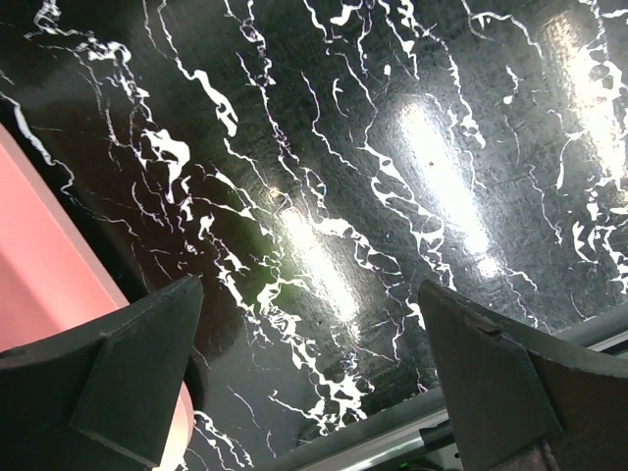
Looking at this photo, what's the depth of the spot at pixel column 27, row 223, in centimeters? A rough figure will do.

Close to 29 centimeters.

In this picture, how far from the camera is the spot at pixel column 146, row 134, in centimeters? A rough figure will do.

The camera is 29 centimeters from the spot at pixel column 146, row 134.

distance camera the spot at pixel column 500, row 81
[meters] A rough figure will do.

Around 0.27 meters.

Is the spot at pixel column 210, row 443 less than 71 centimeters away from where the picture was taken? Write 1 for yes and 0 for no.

1

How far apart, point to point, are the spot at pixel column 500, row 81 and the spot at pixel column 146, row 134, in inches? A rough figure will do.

It comes to 10 inches.

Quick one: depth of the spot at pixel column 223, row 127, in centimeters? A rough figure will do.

That's 29 centimeters.

